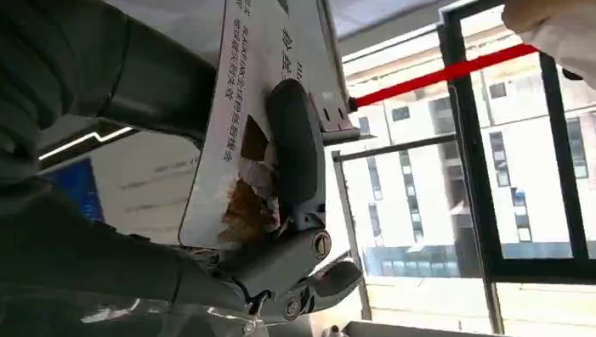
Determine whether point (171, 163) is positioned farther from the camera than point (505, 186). Yep
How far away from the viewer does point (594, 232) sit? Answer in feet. 8.7 ft
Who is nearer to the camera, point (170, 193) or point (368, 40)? Point (368, 40)
